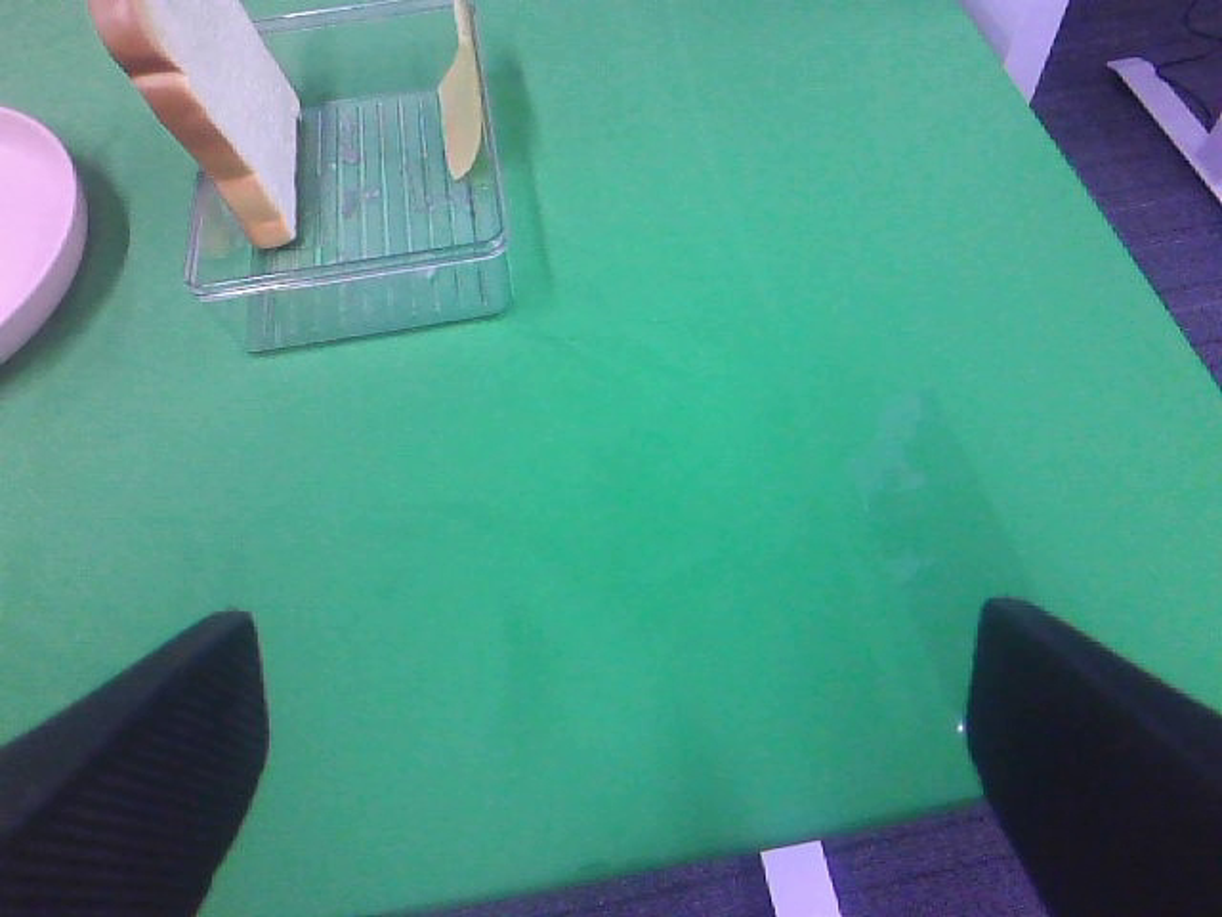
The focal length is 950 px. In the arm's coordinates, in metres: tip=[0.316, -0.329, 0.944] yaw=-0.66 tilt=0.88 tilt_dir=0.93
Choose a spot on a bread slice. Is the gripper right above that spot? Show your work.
Bread slice: pixel (197, 58)
Where the gripper would land: (606, 848)
Offset right in the picture ≈ -0.167 m
Offset up in the picture ≈ 0.293 m
Picture right, in the arm's axes = (cos(yaw), sin(yaw)) = (cos(-0.66), sin(-0.66)) = (0.790, -0.613)
Picture up, in the arm's axes = (-sin(yaw), cos(yaw)) = (0.613, 0.790)
Move = offset right · picture right + offset up · picture up = -0.167 · (0.790, -0.613) + 0.293 · (0.613, 0.790) = (0.048, 0.334) m
Target = tip + move = (0.316, -0.329) + (0.048, 0.334) = (0.364, 0.005) m
Distance to move = √(0.048² + 0.334²) = 0.337 m
Lined up (within 0.02 m)? 0.337 ≥ 0.02, so no
